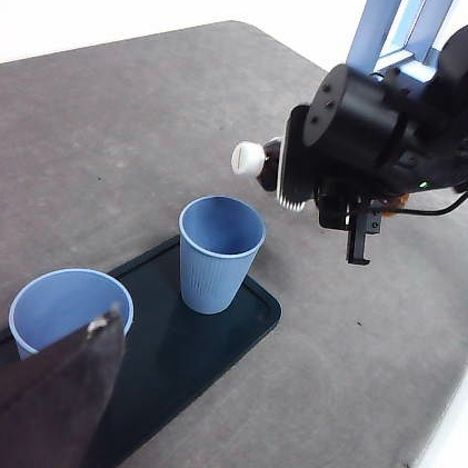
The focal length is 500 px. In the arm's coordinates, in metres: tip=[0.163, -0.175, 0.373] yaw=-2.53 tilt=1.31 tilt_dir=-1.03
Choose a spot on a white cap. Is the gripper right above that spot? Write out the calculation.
White cap: at (247, 159)
Spot straight below the gripper: below the image
Gap right in the image ≈ -0.022 m
Gap up in the image ≈ 0.300 m
Image right, in the arm's axes = (cos(yaw), sin(yaw)) = (cos(-2.53), sin(-2.53)) = (-0.819, -0.574)
Image up, in the arm's axes = (-sin(yaw), cos(yaw)) = (0.574, -0.819)
Move = gap right × image right + gap up × image up = -0.022 × (-0.819, -0.574) + 0.300 × (0.574, -0.819) = (0.190, -0.233) m
Goal = tip + move = (0.163, -0.175) + (0.190, -0.233) = (0.353, -0.408) m
Length of the move = √(0.190² + (-0.233)²) = 0.301 m
Lined up (within 0.02 m)? 0.301 ≥ 0.02, so no
